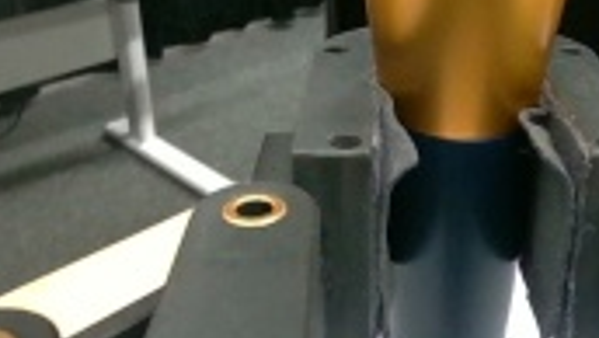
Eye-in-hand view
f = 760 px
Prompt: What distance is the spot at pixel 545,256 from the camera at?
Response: about 0.089 m

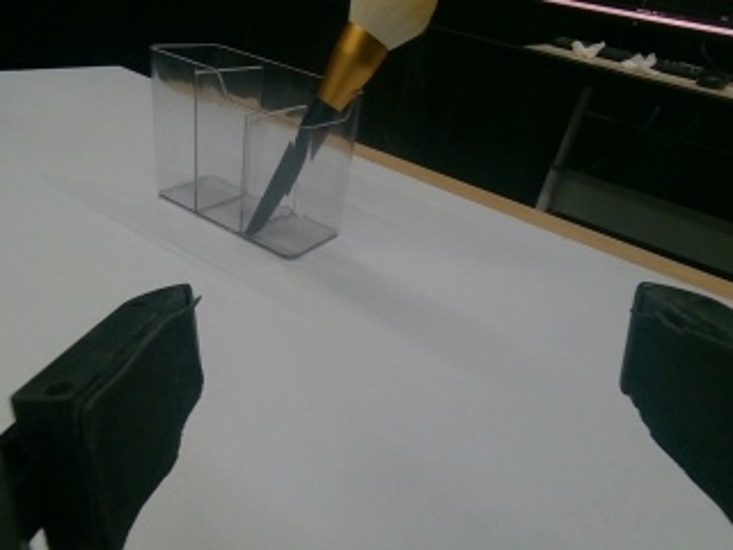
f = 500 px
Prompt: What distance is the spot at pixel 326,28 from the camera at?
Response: about 1.518 m

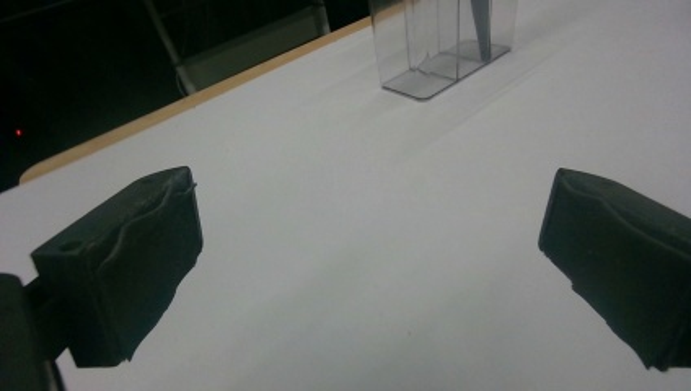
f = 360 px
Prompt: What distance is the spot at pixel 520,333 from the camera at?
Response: about 0.144 m

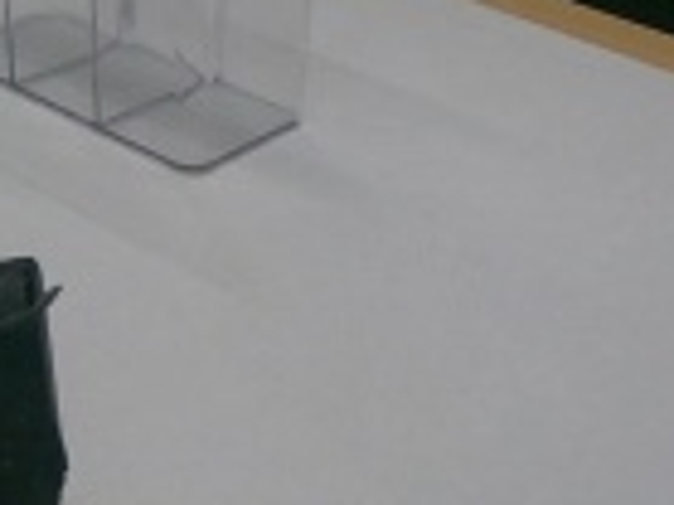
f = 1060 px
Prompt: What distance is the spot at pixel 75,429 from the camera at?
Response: about 0.246 m

